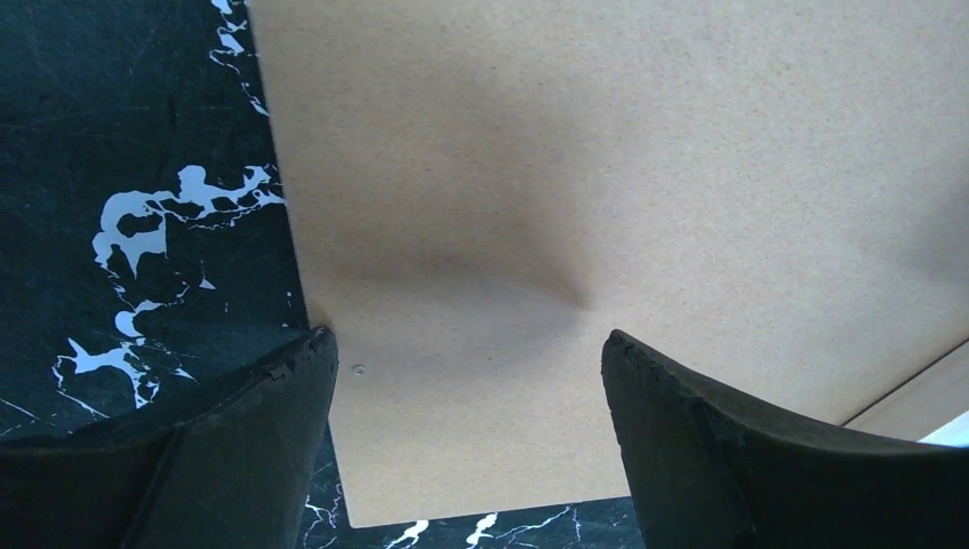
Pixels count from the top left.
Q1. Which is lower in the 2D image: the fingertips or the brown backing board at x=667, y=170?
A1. In the 2D image, the fingertips appear lower than the brown backing board at x=667, y=170.

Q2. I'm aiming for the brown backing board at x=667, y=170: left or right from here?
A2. Right, no doubt.

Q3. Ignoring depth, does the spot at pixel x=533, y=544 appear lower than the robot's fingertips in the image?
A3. Yes.

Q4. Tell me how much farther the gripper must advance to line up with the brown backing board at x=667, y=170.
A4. That'd be 2.6 centimetres.

